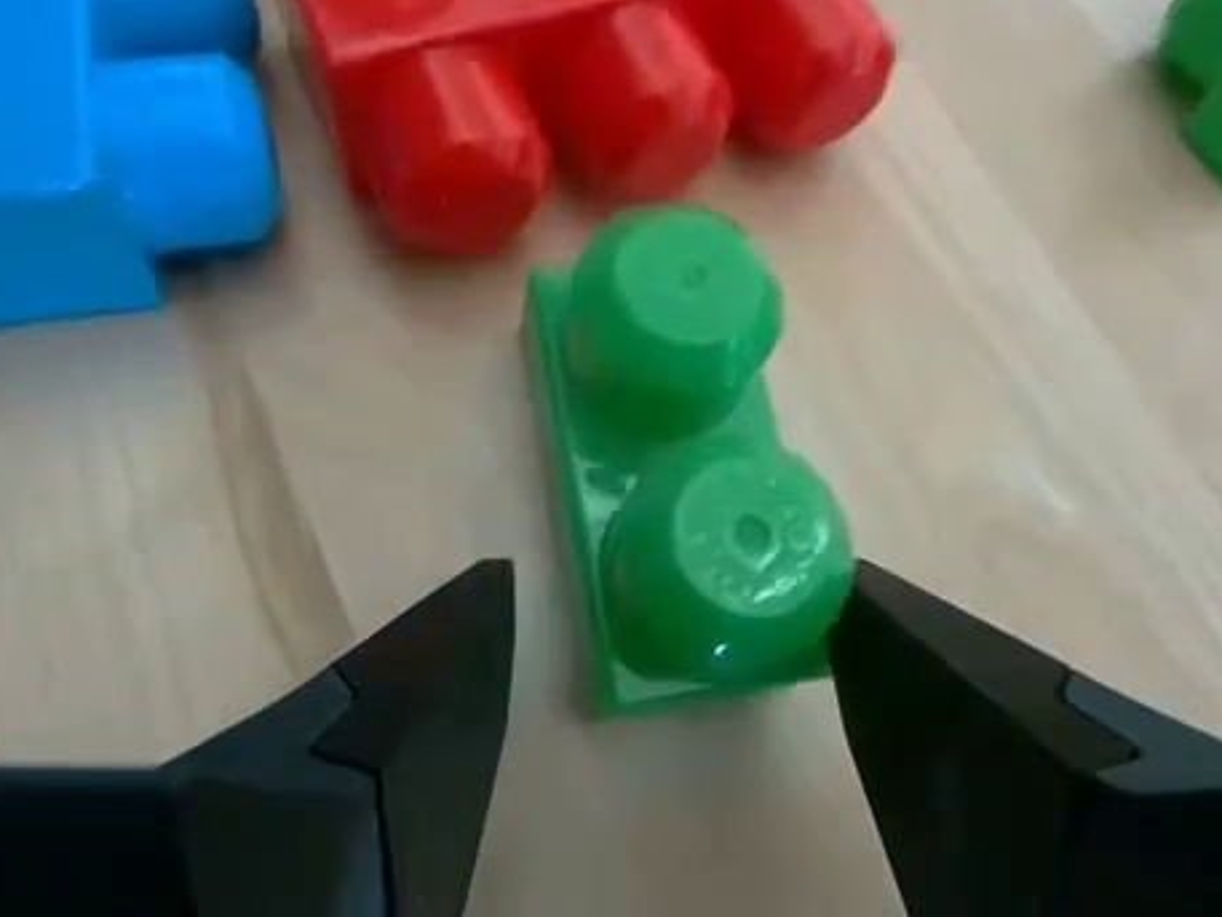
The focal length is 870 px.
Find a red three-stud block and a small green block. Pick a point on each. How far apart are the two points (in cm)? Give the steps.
Red three-stud block: at (496, 60), depth: about 12.6 cm
Small green block: at (704, 530), depth: about 9.1 cm
Difference in the image plane: about 7.0 cm
Depth difference = 12.6 - 9.1 = 3.5 cm
Distance = sqrt(difference in the image plane^2 + depth difference^2) = sqrt(7.0^2 + 3.5^2) = 7.8 cm
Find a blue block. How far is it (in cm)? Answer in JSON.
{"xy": [9, 143], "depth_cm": 10.6}
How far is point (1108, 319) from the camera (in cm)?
15.7
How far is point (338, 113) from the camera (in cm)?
12.5
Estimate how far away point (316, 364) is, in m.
0.135
